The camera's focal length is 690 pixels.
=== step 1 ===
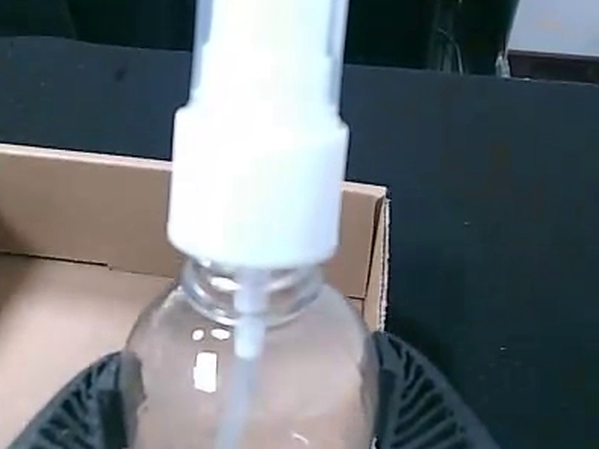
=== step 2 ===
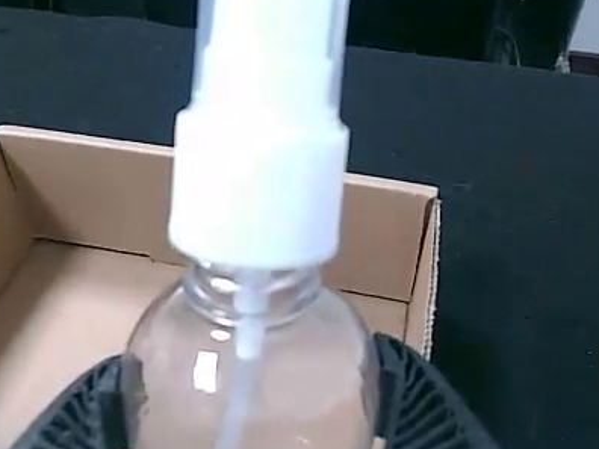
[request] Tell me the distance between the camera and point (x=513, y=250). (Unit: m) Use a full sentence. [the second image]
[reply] The picture puts point (x=513, y=250) at a depth of 0.253 meters.
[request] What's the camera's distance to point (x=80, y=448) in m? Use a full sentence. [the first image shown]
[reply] Looking through the camera, point (x=80, y=448) is about 0.100 meters away.
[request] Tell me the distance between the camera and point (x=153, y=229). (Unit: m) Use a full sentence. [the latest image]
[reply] From where the picture was taken, point (x=153, y=229) is about 0.242 meters away.
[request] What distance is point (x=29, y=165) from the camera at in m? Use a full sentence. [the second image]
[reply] From the lens, point (x=29, y=165) is about 0.238 meters away.
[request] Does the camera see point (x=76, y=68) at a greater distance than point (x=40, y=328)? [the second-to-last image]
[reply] Yes
